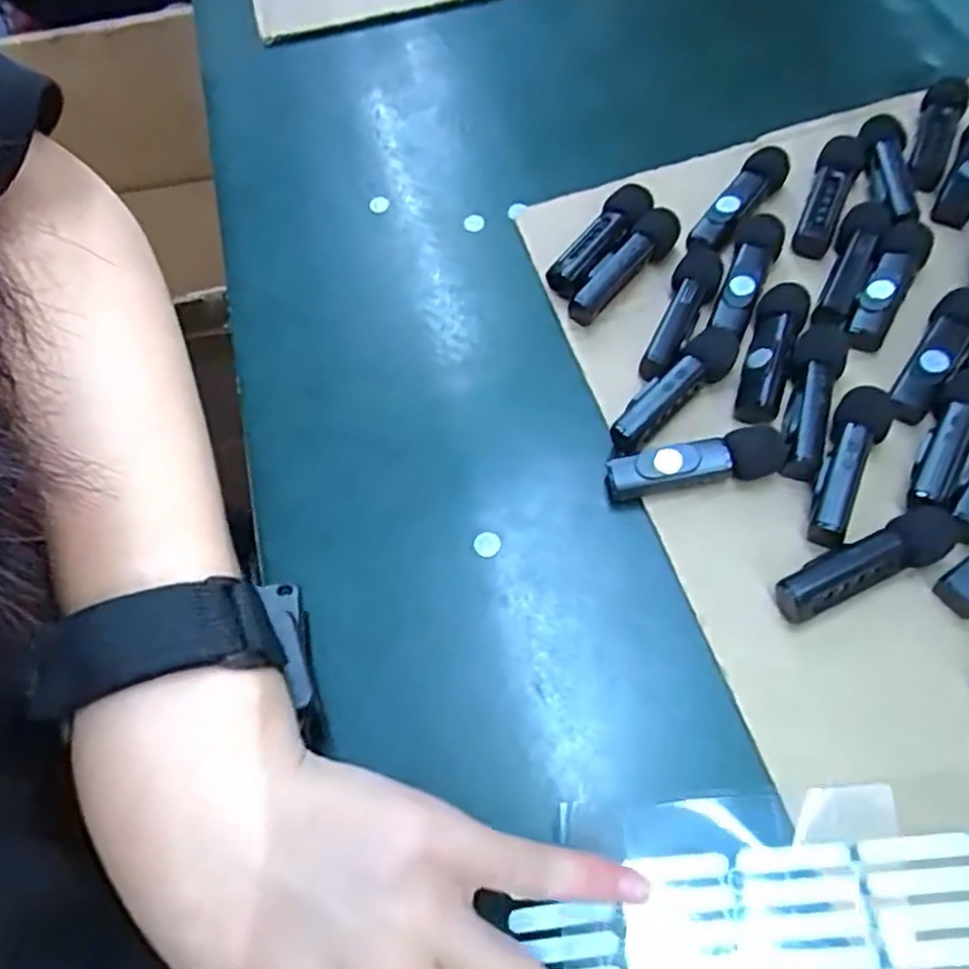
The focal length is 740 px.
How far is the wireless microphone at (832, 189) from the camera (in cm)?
33.7
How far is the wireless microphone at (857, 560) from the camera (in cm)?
25.8
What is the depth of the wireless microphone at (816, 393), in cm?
28.9
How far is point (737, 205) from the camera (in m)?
0.326
